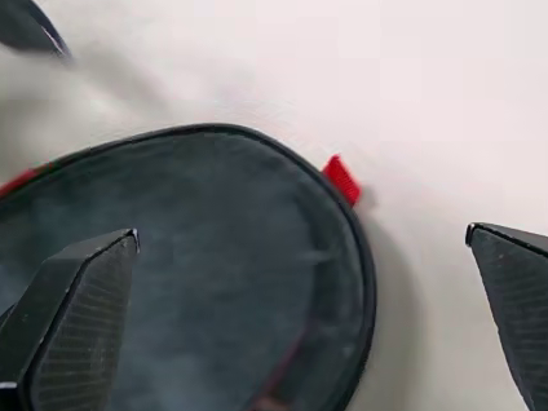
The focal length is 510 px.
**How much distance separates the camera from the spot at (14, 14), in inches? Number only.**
9.3

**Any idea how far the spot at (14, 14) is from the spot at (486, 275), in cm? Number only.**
23.8

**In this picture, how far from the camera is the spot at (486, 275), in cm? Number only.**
10.1

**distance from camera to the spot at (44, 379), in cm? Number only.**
6.1

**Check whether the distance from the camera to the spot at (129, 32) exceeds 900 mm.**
nope

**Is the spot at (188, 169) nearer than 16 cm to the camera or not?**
nope

